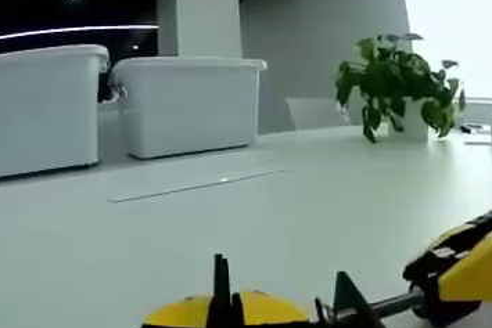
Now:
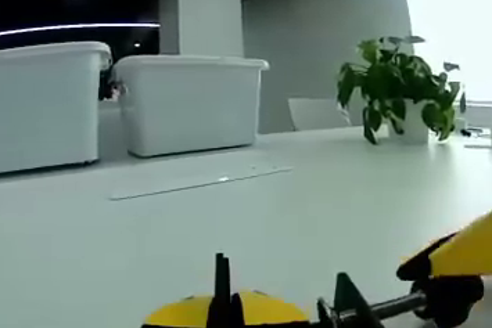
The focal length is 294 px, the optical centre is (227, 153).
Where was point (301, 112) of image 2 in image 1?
[300, 112]
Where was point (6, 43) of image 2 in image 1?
[4, 47]
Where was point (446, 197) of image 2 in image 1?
[446, 194]
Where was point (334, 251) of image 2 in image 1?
[333, 249]
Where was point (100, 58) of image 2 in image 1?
[99, 61]
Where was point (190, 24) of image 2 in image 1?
[188, 25]
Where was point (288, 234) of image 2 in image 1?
[288, 234]
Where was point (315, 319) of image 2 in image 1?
[314, 318]
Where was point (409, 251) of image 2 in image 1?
[411, 249]
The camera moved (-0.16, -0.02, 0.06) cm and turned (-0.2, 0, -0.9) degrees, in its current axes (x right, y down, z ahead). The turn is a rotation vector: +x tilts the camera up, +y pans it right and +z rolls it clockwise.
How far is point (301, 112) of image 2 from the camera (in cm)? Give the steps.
In image 1: (300, 112)
Lens distortion: small
Without the rotation = (300, 112) rotated by (0.2, 0, 0.9) degrees = (301, 112)
Disparity in x = 301 − 301 = 0 px, too small to triangulate
Depth by eye ≈ 145.5 cm
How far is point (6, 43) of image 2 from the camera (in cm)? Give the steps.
In image 1: (4, 47)
Lens distortion: too large to triangulate
Depth by eye ≈ 375.7 cm
